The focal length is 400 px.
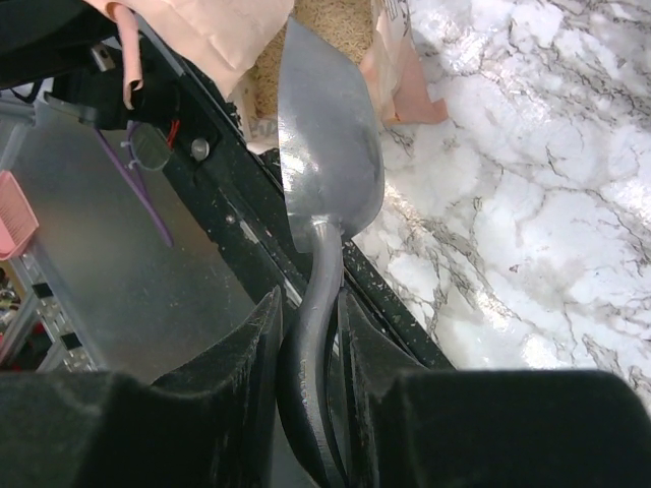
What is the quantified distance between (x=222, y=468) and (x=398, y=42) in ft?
0.966

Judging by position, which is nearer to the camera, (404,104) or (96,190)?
(404,104)

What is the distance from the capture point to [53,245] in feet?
2.394

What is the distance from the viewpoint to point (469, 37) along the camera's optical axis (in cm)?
36.1

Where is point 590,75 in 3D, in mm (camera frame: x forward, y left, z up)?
(322, -214, 139)

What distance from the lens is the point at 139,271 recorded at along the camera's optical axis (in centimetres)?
61.9

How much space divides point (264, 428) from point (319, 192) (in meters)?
0.083

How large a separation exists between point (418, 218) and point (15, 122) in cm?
74.7

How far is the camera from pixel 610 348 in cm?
33.7

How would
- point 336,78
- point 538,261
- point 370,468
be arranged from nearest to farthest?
point 370,468
point 336,78
point 538,261

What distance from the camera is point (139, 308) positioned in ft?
2.064

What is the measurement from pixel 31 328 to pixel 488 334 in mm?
858

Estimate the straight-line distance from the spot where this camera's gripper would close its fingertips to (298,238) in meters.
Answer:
0.024

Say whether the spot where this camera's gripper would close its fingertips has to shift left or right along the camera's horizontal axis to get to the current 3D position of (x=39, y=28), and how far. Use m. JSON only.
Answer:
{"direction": "left", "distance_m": 0.153}

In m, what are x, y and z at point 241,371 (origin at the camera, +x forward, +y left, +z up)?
(0.078, 0.017, -0.024)

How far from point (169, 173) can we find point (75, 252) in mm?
282

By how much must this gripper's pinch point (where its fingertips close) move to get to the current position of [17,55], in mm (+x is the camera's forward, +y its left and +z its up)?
(77, 171, 129)

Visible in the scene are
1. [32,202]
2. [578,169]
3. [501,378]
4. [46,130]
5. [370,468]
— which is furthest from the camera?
[32,202]

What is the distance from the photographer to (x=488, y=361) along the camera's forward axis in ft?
1.269

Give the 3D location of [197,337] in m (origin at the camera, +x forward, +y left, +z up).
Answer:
(0.573, 0.188, -0.131)

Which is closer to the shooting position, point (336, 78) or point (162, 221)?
point (336, 78)

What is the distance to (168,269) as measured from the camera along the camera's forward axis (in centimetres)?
58.7

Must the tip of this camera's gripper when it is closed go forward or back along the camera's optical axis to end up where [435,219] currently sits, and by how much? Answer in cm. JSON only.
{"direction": "forward", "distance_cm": 24.7}

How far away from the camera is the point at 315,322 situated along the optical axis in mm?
125

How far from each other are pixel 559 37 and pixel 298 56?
0.939ft

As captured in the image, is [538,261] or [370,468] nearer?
[370,468]

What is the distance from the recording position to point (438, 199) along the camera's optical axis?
39.2 centimetres
